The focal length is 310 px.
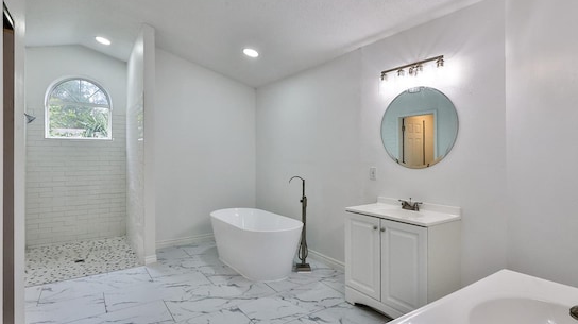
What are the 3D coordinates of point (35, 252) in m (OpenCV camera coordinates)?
(-3.39, 1.21, 4.15)

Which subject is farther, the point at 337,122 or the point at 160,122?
the point at 160,122

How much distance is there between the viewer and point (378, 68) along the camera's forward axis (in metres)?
3.10

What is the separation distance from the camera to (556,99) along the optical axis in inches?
78.2

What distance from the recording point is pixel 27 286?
121 inches

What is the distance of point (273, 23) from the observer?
312 cm

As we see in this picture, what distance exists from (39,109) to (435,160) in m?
5.08

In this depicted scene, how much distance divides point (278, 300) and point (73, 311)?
1.73 metres

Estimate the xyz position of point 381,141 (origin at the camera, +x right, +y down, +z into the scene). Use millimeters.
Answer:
(906, -199, 3092)

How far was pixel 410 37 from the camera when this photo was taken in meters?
2.82

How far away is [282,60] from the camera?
3.88 metres

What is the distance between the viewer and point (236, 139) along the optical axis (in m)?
5.03

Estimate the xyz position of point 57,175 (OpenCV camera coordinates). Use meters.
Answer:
(-3.36, 0.20, 4.51)

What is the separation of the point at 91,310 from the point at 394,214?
2665 mm

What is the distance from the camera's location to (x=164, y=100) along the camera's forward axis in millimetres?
4397

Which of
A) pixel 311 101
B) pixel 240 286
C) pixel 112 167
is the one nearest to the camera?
pixel 240 286

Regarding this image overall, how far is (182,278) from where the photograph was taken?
3332 millimetres

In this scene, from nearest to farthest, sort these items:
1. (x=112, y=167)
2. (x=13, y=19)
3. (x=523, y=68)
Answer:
(x=13, y=19) < (x=523, y=68) < (x=112, y=167)

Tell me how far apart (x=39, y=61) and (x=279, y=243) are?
14.0 ft

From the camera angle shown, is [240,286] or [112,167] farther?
[112,167]

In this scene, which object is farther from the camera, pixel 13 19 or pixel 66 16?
pixel 66 16

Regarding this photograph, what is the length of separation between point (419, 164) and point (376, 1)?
4.56 feet

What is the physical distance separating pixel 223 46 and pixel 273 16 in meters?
1.07
